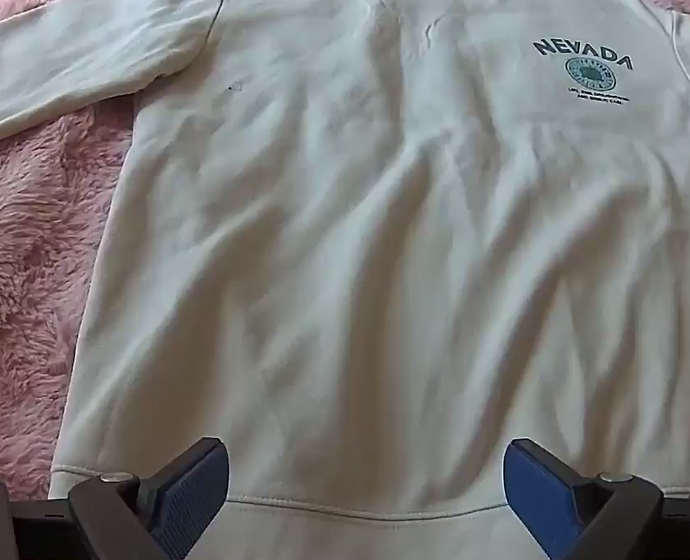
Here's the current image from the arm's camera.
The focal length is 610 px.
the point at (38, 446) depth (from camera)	10.4 in
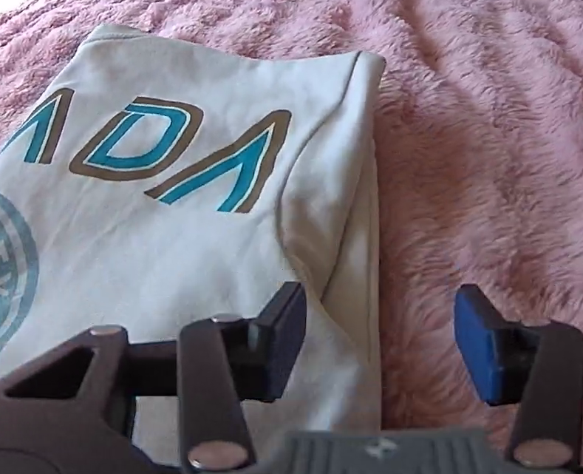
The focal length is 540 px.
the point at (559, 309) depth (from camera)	8.7 in
